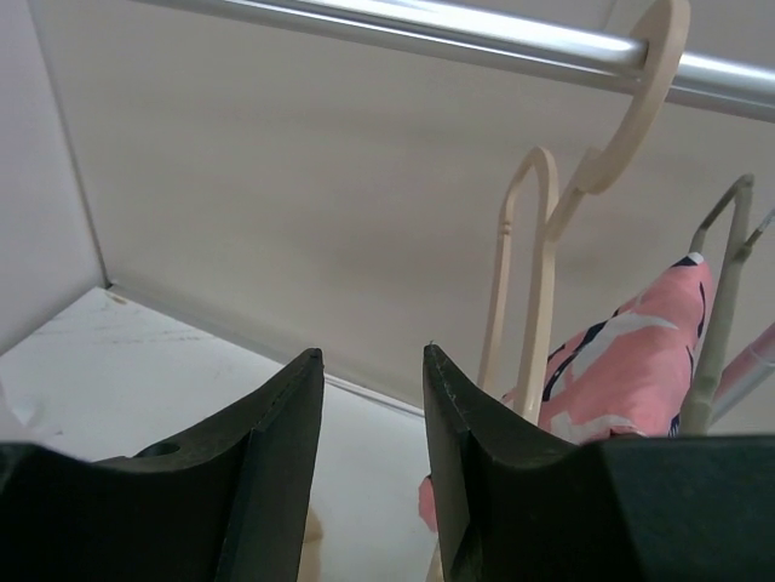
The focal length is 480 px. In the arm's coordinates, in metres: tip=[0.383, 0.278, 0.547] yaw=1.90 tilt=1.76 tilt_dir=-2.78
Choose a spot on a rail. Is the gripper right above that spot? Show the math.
Rail: pixel (400, 27)
Where the gripper would land: below the image
Error right in the image ~ -0.002 m
Error up in the image ~ 0.112 m
Image right, in the arm's axes = (cos(yaw), sin(yaw)) = (cos(1.90), sin(1.90)) = (-0.323, 0.946)
Image up, in the arm's axes = (-sin(yaw), cos(yaw)) = (-0.946, -0.323)
Move = error right * image right + error up * image up = -0.002 * (-0.323, 0.946) + 0.112 * (-0.946, -0.323) = (-0.105, -0.038) m
Target = tip + move = (0.383, 0.278) + (-0.105, -0.038) = (0.278, 0.240) m
Length of the move = sqrt((-0.105)**2 + (-0.038)**2) = 0.112 m
Lined up (within 0.02 m)? 0.112 >= 0.02, so no
